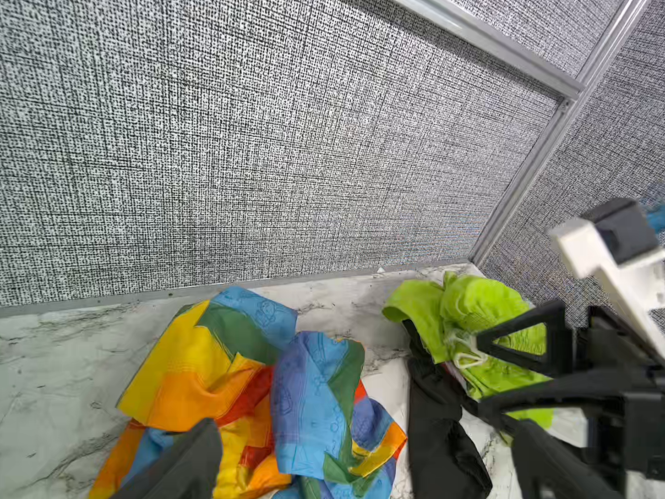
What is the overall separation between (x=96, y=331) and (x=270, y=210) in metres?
0.294

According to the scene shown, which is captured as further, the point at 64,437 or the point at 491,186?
the point at 491,186

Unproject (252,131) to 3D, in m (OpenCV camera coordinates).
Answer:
(-0.116, -0.164, 0.478)

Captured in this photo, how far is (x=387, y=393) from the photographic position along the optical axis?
0.477 m

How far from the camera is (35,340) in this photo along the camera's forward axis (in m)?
0.419

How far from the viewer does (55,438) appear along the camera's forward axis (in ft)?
1.144

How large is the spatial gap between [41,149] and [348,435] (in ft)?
1.554

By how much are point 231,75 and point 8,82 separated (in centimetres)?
22.1

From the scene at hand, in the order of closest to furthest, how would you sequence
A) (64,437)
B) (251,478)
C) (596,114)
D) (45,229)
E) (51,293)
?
(251,478), (64,437), (45,229), (51,293), (596,114)

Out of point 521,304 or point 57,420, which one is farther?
point 521,304

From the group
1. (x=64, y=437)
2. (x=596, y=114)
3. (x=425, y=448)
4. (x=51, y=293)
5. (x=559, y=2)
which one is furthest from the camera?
(x=596, y=114)

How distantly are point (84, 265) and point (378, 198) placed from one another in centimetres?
50.4

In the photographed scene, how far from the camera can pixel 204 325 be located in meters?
0.383

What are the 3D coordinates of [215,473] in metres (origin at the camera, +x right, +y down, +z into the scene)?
(-0.035, 0.064, 0.096)

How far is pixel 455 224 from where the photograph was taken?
810 mm

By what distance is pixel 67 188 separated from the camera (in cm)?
43.5

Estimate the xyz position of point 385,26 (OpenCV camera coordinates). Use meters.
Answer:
(0.082, -0.308, 0.458)

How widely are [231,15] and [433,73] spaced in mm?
331

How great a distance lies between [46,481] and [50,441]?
0.037 m

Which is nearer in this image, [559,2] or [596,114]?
[559,2]

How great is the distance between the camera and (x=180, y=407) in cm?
31.6

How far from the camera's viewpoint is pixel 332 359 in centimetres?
34.8

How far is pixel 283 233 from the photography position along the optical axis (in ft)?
1.980
